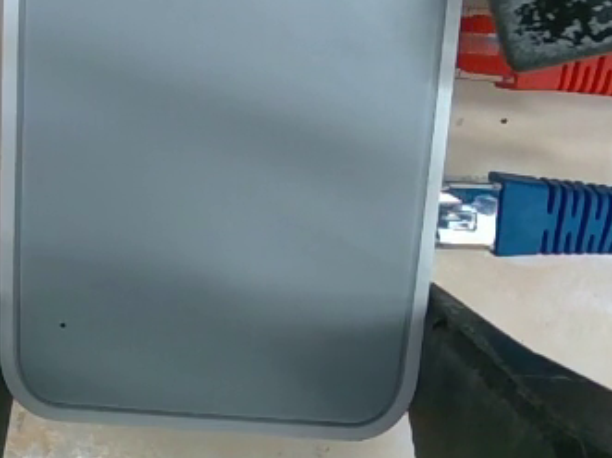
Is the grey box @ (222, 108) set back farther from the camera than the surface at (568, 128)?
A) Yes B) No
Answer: B
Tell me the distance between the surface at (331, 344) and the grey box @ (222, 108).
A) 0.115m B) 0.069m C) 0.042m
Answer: C
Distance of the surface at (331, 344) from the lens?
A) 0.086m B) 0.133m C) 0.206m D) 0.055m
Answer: B
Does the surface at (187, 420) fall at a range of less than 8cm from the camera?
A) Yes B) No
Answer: B
